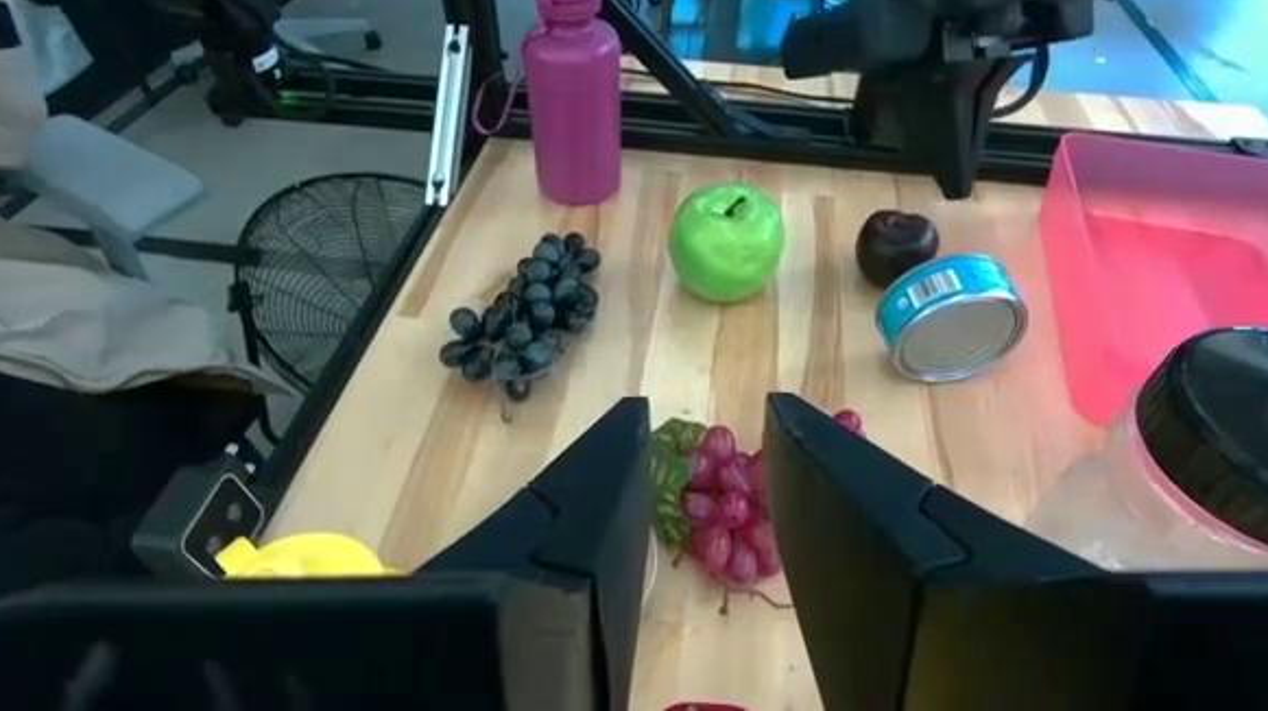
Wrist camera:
Does the can located at <952, 315> stay within the width that fits between gripper fingers opened to 18 centimeters? Yes or no?
Answer:
Yes
To get the can located at <952, 315> to the horizontal middle of the wrist-camera image, which way does it need to be moved sideways?
Answer:
Left
what move in the camera's directions, left/right, up/down and forward/back, gets the can located at <952, 315> to where the dark plum located at <898, 245> is? Use cm.
Answer:
Left: 0.4 centimeters, up: 4.8 centimeters, forward: 8.1 centimeters
